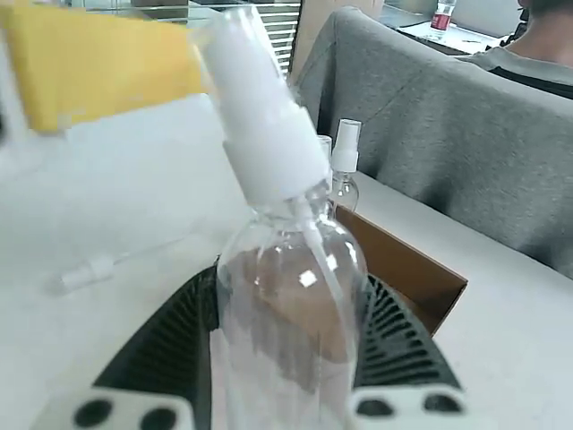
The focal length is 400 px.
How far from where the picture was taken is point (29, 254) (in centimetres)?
34.5

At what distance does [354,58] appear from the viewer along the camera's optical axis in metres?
0.570

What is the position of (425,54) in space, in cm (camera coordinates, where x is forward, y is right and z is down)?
(50.3, 16.3, -20.0)

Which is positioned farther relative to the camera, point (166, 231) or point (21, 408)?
point (166, 231)

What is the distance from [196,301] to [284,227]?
1.30 inches

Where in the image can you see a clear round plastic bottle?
(286, 304)

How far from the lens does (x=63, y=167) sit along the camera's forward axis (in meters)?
0.449

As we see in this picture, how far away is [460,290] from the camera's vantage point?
37.6 centimetres

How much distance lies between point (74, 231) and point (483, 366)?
394 millimetres

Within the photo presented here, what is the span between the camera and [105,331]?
0.303 metres

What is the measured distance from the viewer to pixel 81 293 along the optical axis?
1.062ft

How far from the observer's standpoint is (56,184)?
1.391ft

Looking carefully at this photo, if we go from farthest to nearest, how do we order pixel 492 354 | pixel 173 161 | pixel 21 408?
pixel 173 161, pixel 492 354, pixel 21 408

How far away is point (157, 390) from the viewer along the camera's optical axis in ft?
0.261

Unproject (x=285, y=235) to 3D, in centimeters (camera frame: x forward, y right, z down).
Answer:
(10.6, -0.2, 0.5)

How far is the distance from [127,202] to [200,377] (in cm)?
37.6

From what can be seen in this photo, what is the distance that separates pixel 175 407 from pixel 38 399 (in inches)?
9.63

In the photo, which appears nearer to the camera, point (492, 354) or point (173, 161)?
point (492, 354)
